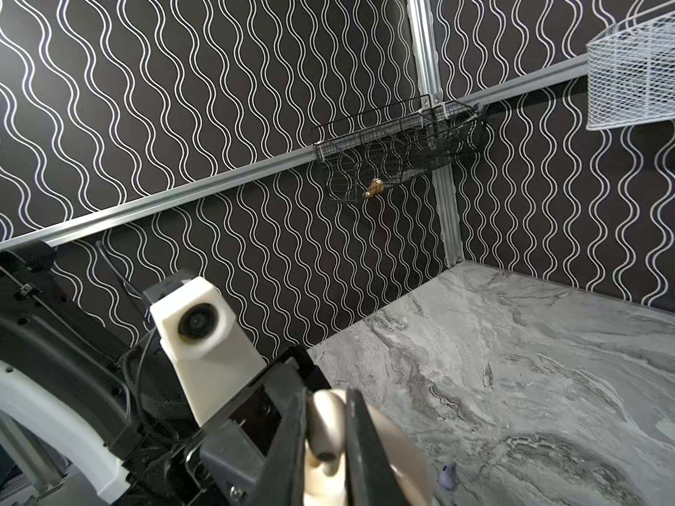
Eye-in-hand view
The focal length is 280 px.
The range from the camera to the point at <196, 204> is 54.3 centimeters.
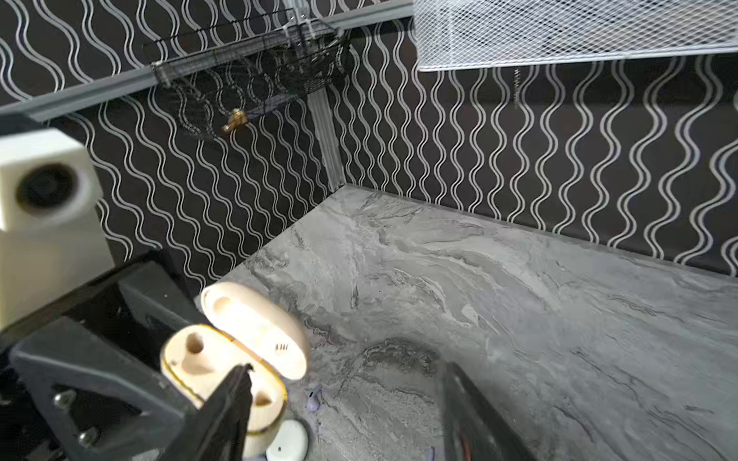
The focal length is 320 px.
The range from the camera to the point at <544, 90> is 52.8 centimeters.
